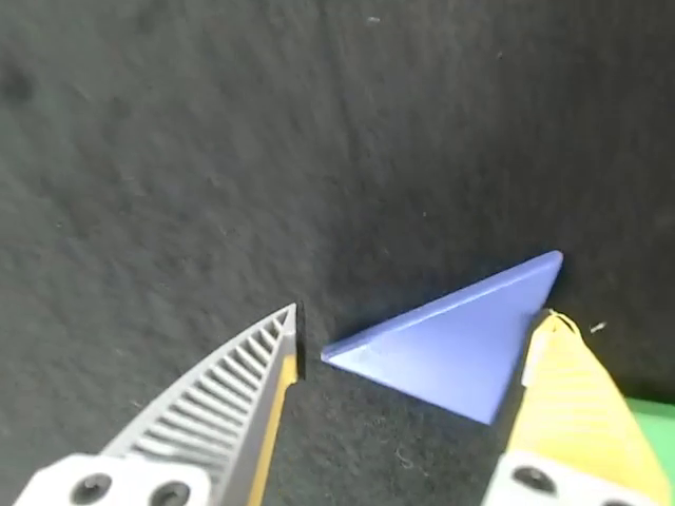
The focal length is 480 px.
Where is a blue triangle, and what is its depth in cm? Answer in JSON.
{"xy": [448, 352], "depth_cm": 12.4}
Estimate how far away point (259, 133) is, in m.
0.13
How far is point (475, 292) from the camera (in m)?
0.12
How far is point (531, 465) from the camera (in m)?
0.07
